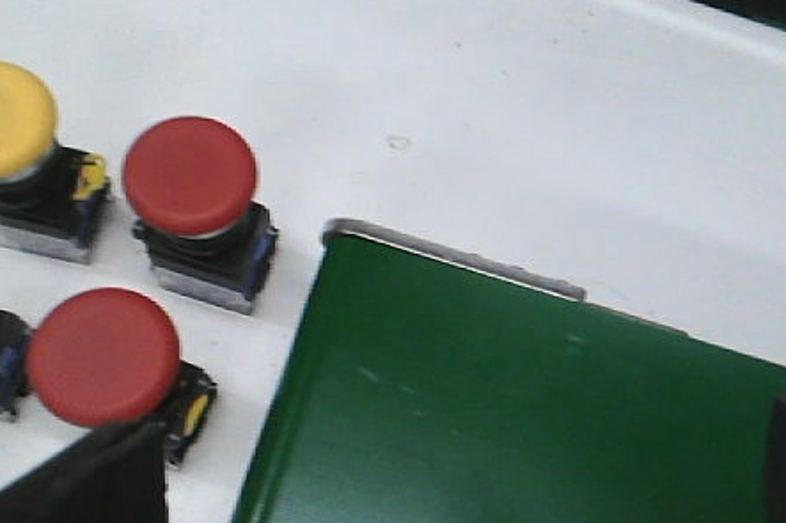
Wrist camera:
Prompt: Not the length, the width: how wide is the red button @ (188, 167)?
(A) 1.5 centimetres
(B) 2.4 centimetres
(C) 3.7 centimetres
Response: C

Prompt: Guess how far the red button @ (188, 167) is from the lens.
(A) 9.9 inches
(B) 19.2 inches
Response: A

